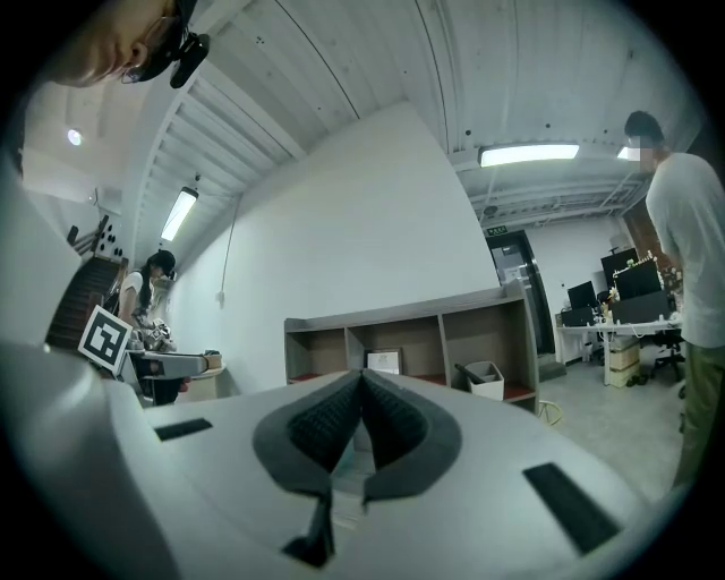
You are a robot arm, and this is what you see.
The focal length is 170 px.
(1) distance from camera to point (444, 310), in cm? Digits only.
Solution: 45
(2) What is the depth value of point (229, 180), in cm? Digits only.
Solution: 138
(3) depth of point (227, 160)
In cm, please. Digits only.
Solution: 116
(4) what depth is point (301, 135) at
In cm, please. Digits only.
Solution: 111
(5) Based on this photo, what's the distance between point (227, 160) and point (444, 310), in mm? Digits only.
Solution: 2134
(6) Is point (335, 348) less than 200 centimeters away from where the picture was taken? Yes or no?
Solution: yes
